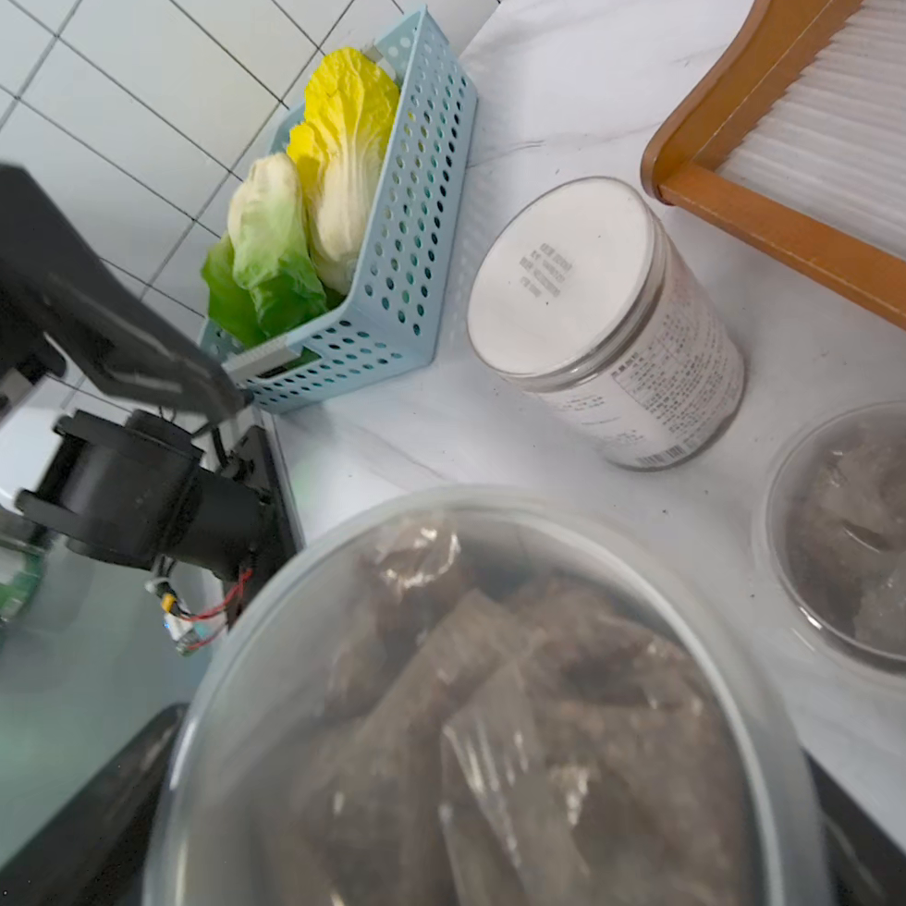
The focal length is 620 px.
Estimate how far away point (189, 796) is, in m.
0.07
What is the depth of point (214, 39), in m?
0.57
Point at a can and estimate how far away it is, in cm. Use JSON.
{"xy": [594, 324], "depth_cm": 22.1}
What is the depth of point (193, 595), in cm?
49.9
